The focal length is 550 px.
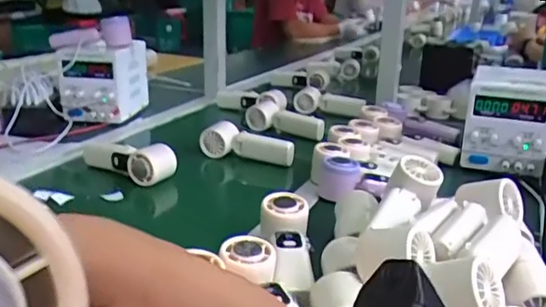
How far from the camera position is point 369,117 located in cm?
99.7

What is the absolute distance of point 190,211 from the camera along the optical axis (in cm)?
87.9

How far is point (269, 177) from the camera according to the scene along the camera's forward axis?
0.978 metres

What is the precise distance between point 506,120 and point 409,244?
0.447 metres

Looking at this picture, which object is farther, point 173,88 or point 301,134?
point 173,88

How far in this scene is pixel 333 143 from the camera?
87.5 cm

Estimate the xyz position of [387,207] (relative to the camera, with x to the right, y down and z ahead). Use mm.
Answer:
(127, 59, 609)

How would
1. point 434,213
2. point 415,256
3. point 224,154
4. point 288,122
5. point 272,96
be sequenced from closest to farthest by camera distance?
1. point 415,256
2. point 434,213
3. point 224,154
4. point 288,122
5. point 272,96

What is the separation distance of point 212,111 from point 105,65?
262 mm

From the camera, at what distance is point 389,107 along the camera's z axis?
1.063 metres

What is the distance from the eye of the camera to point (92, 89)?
111.0 cm

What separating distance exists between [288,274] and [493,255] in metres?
0.193

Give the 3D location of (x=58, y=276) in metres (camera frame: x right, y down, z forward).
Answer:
(-0.039, 0.022, 0.100)

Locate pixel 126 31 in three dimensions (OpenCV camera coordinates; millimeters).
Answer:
(-313, -260, 1173)

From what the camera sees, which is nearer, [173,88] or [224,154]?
[224,154]

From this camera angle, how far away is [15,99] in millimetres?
1075

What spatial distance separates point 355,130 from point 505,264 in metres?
0.452

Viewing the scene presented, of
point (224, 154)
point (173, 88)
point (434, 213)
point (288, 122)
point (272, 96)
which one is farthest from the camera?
point (173, 88)

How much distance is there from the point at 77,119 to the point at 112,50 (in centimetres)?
15.9

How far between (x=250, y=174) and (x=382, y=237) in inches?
20.17

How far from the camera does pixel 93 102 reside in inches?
44.08

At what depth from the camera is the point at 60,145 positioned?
965mm

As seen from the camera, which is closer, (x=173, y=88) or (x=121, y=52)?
(x=121, y=52)
